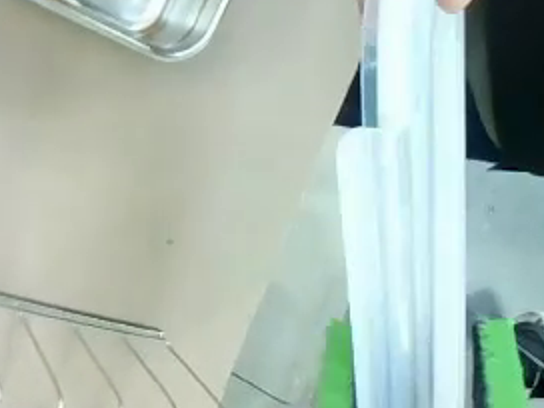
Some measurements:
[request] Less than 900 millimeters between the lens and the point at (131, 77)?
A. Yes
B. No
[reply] A.
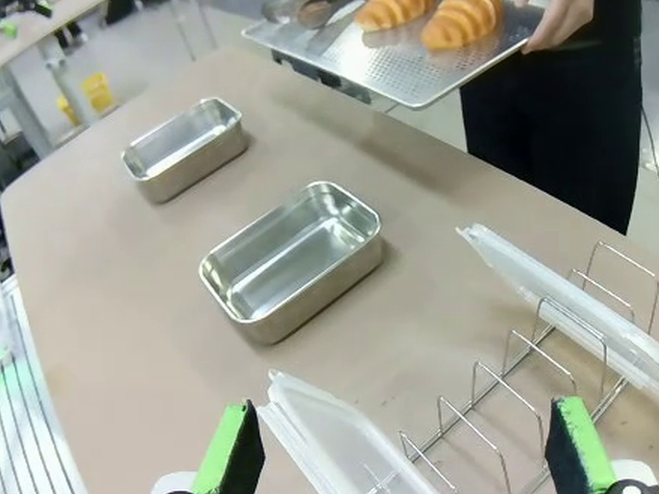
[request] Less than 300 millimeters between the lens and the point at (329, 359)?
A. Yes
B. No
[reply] B.
